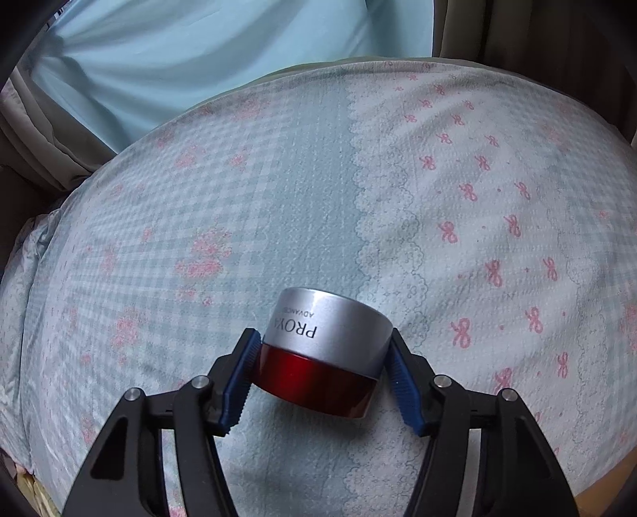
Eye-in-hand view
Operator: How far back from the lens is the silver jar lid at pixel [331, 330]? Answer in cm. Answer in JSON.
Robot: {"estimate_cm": 8.6}
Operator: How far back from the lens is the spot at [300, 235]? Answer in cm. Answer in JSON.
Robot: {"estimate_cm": 15.3}
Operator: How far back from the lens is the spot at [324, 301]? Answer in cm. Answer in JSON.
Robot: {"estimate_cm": 9.0}
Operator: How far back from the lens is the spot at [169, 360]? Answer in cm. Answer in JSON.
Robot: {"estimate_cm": 14.0}
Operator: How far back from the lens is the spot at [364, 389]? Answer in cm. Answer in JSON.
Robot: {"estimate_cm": 8.6}
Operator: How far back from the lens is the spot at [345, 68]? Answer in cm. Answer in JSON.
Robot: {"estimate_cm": 23.4}
